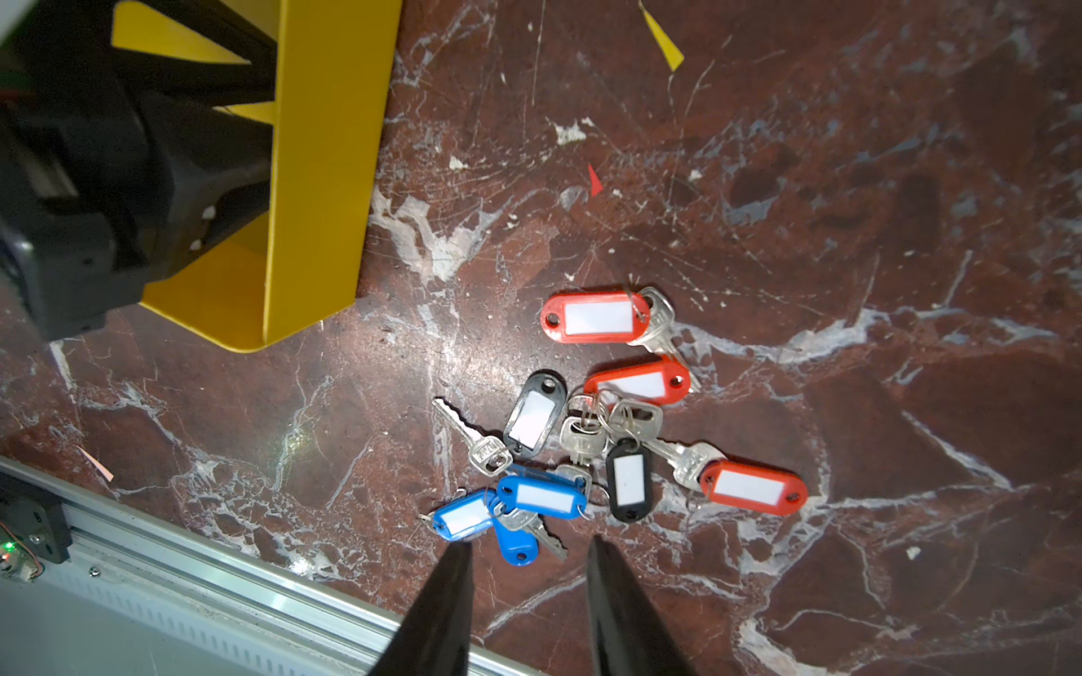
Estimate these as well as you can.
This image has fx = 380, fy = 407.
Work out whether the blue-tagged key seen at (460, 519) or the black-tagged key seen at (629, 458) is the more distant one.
blue-tagged key
